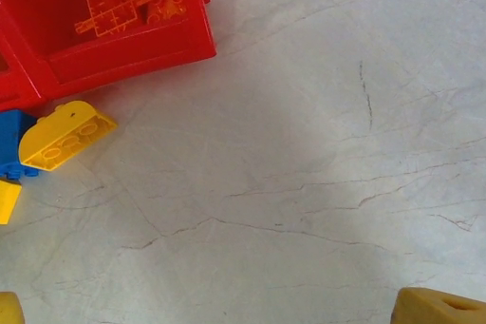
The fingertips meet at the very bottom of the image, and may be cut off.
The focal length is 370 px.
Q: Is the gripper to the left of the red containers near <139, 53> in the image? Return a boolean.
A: false
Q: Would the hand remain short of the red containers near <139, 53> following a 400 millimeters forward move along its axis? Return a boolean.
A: false
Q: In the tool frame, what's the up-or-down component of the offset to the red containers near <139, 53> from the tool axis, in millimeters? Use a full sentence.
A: To line the gripper up with the red containers near <139, 53> in its own frame, it must move 35 millimeters up.
